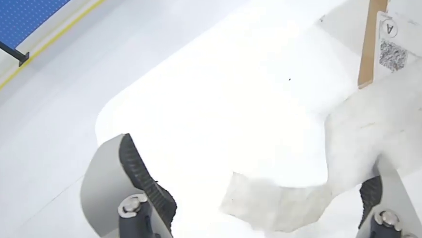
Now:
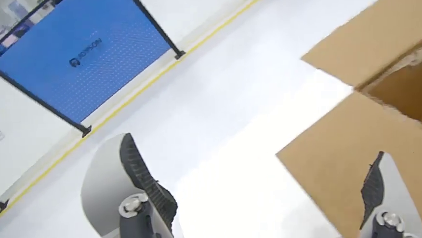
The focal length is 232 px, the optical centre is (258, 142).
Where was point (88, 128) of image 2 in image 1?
[25, 55]
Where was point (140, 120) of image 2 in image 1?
[87, 47]
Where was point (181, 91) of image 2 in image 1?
[136, 14]
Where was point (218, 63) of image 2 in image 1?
out of view
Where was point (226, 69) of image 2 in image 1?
out of view
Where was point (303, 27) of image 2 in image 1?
out of view
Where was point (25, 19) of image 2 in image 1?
out of view
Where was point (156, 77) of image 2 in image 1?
out of view
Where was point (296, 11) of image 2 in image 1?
out of view
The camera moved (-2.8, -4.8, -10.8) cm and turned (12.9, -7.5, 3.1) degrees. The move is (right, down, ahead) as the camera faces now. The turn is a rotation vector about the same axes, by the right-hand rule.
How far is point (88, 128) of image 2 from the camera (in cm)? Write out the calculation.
Match in image 1: (25, 55)
Lens distortion: too large to triangulate
Depth by eye ≈ 263.8 cm
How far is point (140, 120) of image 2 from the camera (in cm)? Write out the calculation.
Match in image 1: (87, 47)
Lens distortion: too large to triangulate
Depth by eye ≈ 224.9 cm
